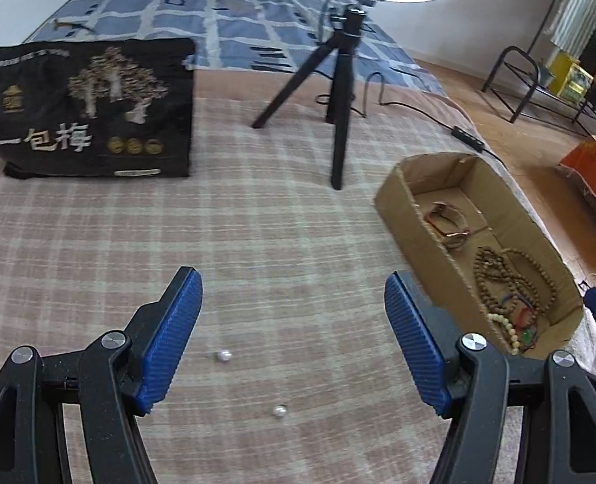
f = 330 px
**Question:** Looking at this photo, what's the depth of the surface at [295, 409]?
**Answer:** 0.235 meters

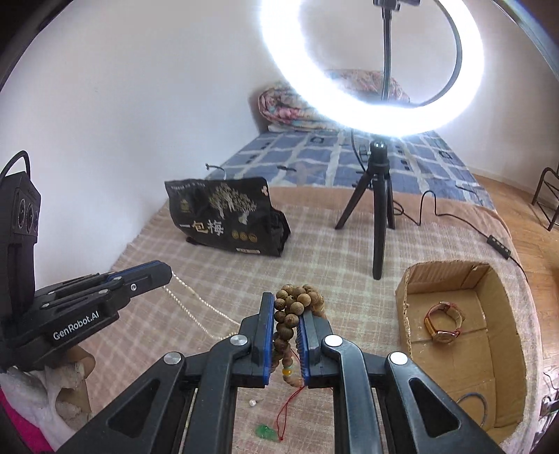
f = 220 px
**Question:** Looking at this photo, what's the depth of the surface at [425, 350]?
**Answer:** 0.208 meters

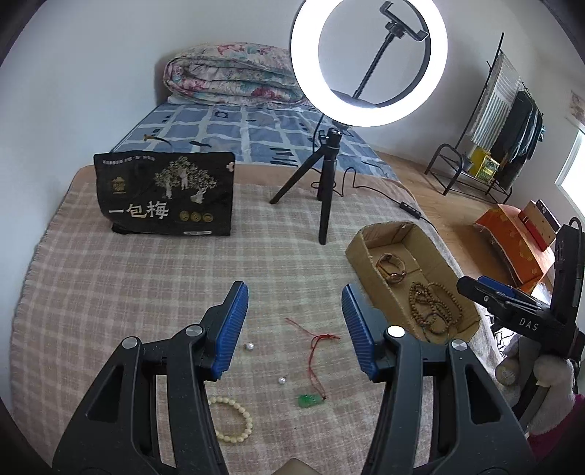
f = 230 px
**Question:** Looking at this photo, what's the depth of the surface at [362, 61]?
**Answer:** 1.235 meters

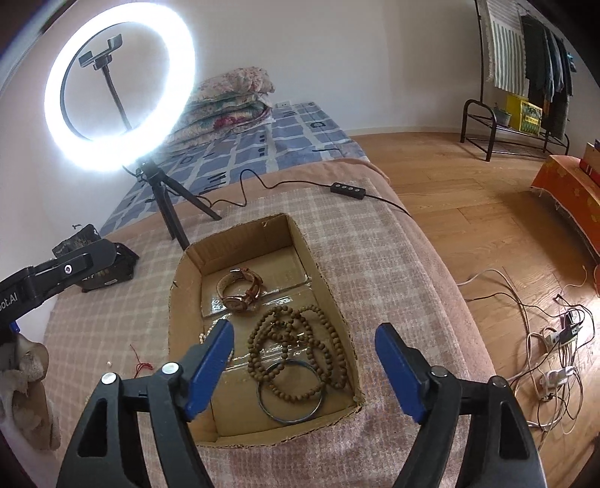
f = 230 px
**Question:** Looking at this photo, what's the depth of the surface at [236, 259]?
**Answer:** 0.341 meters

